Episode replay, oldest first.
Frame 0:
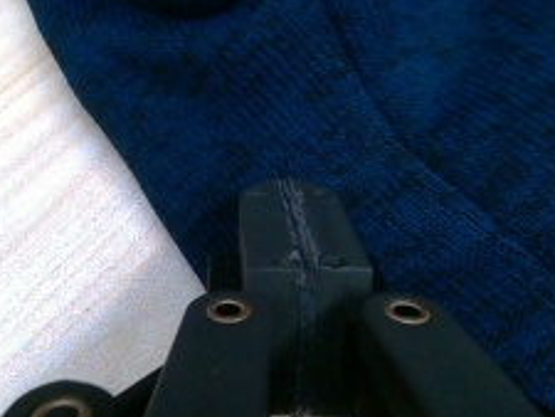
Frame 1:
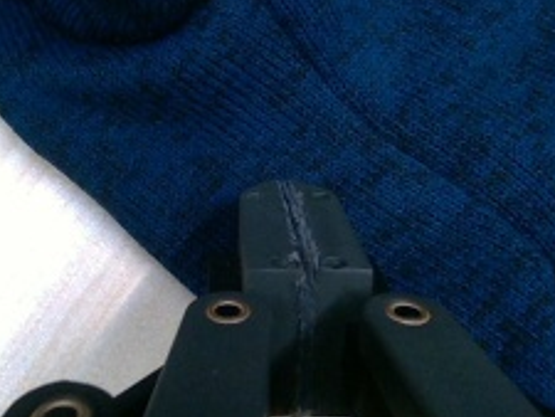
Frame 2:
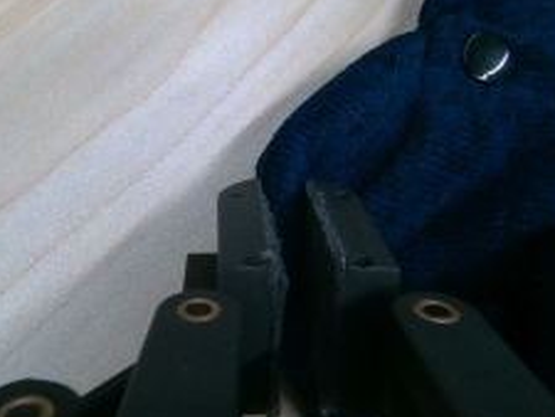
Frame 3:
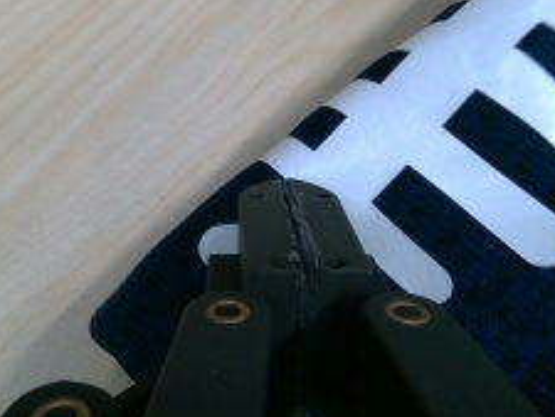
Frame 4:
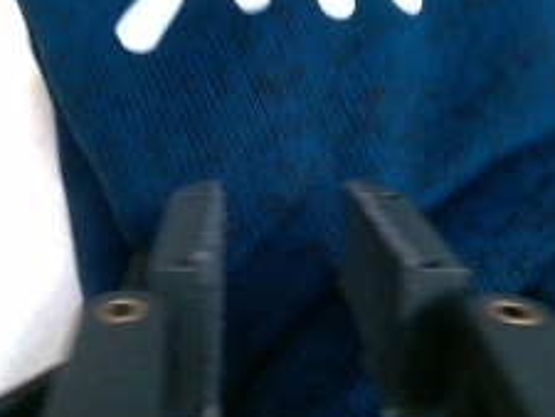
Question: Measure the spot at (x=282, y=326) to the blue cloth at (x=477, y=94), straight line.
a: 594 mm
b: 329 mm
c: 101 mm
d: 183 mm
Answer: c

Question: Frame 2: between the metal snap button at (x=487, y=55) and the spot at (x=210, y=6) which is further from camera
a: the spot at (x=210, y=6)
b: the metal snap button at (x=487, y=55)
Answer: a

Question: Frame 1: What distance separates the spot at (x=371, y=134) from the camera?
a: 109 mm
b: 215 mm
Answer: a

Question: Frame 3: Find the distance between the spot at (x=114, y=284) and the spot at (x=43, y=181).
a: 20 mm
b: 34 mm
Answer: b

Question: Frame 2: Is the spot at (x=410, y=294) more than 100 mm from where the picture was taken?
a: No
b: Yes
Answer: a

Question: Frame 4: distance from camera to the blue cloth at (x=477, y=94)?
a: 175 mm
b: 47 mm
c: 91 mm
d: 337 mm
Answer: a

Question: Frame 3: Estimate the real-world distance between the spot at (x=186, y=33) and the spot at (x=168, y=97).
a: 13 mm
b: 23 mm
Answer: b

